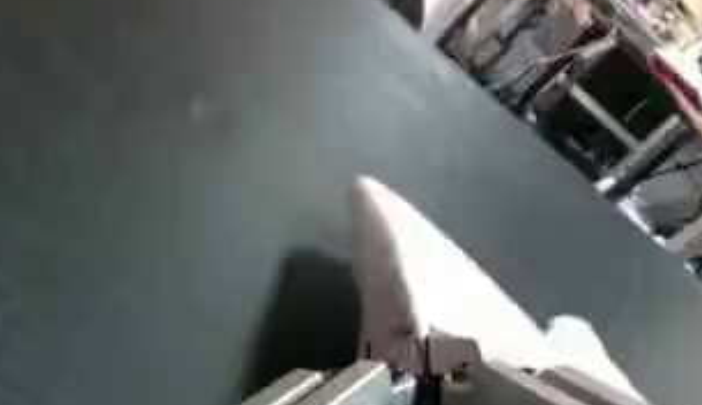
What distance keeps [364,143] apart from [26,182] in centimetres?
20.0

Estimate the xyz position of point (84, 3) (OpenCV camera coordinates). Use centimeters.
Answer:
(-10.4, -7.8, 29.9)

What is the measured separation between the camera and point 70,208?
22.2 cm

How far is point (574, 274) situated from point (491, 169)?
0.278ft

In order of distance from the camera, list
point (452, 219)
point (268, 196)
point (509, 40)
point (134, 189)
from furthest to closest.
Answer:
point (509, 40)
point (452, 219)
point (268, 196)
point (134, 189)

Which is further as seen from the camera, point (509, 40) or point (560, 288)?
point (509, 40)

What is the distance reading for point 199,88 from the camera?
315 mm

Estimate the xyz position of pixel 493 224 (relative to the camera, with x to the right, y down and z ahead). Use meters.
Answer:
(0.082, 0.012, 0.434)

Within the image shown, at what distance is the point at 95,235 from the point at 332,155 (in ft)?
0.499

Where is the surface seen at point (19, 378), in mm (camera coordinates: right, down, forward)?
(-75, 40, 178)

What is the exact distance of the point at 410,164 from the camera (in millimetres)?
410

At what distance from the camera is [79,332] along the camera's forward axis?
19.7 centimetres

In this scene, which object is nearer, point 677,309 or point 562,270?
point 562,270

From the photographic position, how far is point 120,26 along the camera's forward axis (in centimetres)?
30.5

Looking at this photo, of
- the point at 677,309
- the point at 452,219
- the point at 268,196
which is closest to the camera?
the point at 268,196

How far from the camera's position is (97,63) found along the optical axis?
0.912 feet

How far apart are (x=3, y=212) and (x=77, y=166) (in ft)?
0.112

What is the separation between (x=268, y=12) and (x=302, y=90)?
0.063 metres

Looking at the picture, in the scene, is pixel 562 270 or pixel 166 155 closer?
pixel 166 155

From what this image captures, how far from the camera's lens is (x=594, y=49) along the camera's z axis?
2.205 m

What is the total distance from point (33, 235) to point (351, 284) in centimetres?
12.4

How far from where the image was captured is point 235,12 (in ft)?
1.270

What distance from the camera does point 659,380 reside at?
0.444 m
